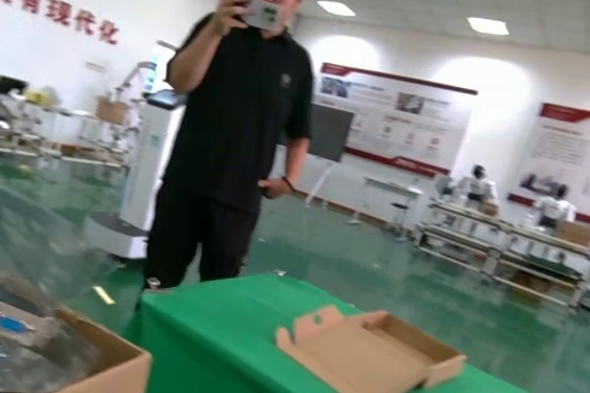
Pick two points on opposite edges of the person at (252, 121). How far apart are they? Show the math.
Actual span ≈ 48.2 cm
Endpoints: (183, 113), (310, 128)
Apparent span = √((310 - 183)² + (128 - 113)²) = 128 px
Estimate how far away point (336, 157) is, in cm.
764.8
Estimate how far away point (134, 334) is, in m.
1.040
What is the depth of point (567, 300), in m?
6.185
